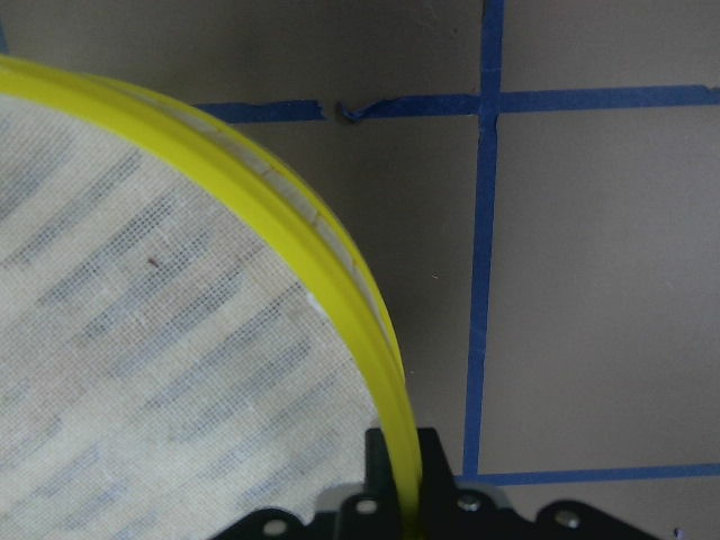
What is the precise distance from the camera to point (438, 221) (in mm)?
282

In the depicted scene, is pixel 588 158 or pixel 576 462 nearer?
pixel 588 158

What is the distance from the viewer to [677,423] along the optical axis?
0.33 meters

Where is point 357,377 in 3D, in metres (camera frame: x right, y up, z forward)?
(-0.003, -0.032, 0.148)

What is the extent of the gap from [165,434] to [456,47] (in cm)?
21.0

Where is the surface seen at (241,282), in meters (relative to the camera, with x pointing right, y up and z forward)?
(-0.034, -0.005, 0.143)

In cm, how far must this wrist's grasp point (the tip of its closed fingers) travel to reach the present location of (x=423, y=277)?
14.6

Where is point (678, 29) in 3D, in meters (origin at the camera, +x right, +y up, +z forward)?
(0.150, 0.114, 0.248)

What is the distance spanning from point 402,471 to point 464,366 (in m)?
0.20

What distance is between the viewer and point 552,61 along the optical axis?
25.3 centimetres

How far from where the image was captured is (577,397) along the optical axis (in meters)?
0.32

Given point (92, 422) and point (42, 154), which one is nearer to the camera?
point (42, 154)

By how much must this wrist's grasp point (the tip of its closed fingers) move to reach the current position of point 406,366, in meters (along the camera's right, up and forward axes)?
(0.013, 0.000, 0.154)

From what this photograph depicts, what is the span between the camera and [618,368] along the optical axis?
0.32m

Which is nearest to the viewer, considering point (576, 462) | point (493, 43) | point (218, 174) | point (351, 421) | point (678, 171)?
point (218, 174)

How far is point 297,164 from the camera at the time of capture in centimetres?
27.0

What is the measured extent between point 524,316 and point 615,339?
58mm

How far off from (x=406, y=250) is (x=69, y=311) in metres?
0.18

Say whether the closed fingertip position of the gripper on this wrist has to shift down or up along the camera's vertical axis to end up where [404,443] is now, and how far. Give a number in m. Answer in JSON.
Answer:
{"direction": "up", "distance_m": 0.018}

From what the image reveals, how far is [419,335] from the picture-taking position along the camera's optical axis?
307 mm

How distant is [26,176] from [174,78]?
14.0 centimetres

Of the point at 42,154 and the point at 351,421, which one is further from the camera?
the point at 351,421

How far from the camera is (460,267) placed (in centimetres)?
29.1

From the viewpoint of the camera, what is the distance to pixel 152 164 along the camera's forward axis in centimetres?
13.3

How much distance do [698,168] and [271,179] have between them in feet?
0.82

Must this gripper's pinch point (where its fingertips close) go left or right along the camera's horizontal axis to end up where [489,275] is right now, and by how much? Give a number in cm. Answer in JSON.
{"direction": "right", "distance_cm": 5.9}

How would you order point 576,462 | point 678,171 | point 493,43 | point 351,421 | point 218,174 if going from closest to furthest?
point 218,174
point 351,421
point 493,43
point 678,171
point 576,462
